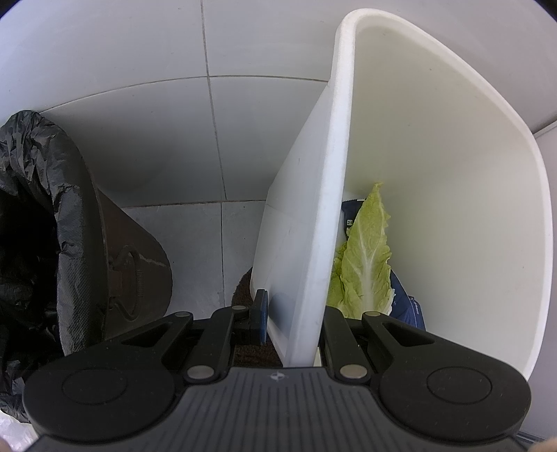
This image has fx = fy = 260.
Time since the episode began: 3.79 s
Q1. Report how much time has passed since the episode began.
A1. 3.79 s have passed since the episode began.

Q2. quick q: the white plastic bin at <339, 174> farther from cam than the tiled floor at <195, 226>?
A2. No

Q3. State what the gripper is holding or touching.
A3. The rim of a white container

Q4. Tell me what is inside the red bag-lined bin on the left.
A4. The bin liner on the left is black, not red, and its contents are too dark to make out.

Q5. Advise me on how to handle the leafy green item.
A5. Grip it gently, since the leaf is thin and could tear or crush easily.

